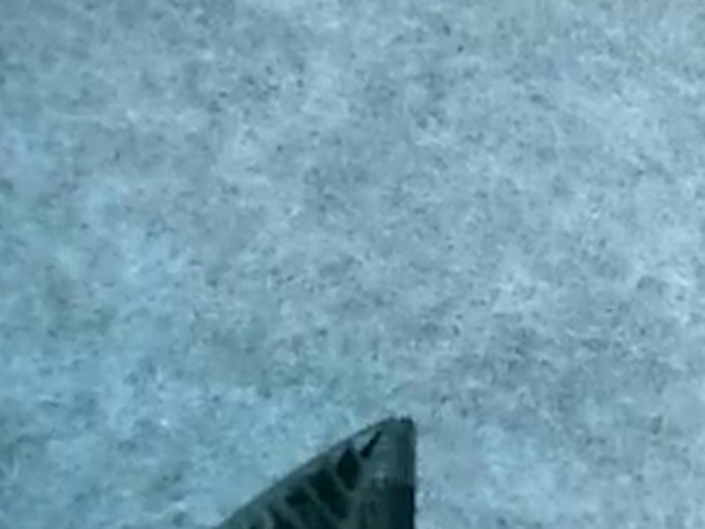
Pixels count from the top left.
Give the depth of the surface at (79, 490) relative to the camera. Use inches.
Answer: 6.0 inches
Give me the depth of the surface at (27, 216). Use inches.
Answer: 6.5 inches
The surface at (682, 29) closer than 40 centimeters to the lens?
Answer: yep
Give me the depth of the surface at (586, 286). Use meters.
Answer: 0.165 meters
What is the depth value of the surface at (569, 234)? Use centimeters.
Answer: 16.8 centimeters
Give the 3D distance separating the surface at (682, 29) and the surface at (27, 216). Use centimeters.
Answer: 12.2 centimeters
